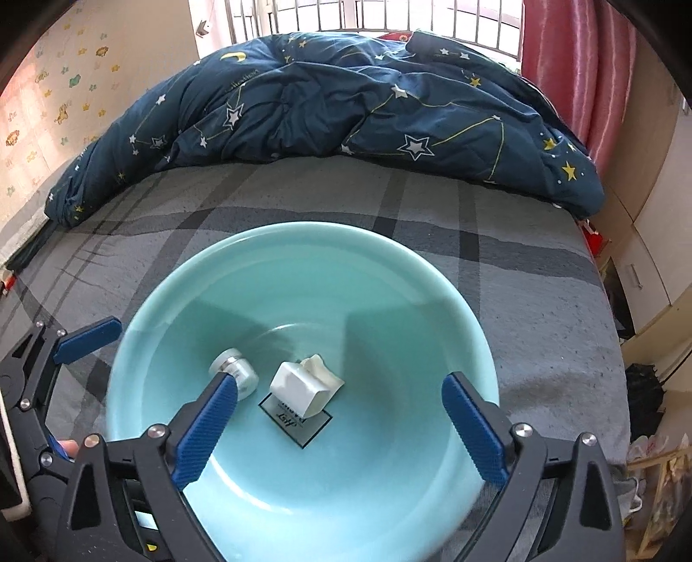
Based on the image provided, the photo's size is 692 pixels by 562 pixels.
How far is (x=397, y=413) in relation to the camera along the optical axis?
0.204 m

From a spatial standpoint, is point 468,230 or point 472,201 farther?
point 472,201

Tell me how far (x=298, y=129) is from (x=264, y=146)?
0.231ft

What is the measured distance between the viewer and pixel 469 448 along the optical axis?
0.080 m

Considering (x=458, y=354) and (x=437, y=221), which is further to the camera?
(x=437, y=221)

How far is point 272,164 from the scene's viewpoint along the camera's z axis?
0.461 meters

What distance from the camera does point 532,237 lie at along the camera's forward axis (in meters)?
0.307

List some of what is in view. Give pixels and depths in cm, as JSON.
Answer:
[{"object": "soft bed", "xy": [497, 268], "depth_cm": 28.5}]

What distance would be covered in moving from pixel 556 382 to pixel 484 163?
331mm

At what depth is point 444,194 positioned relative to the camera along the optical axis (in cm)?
37.2

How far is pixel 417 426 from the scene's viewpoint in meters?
0.183

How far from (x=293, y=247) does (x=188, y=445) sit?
0.181 meters

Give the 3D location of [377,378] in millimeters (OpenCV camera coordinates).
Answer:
(32, 69, 225)

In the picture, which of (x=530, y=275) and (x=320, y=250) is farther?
(x=530, y=275)

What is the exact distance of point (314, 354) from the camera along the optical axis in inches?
9.66

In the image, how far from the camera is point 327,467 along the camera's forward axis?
7.34 inches

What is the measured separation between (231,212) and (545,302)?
1.503 feet

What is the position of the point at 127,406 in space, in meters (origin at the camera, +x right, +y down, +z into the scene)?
(-0.163, 0.081, 0.141)
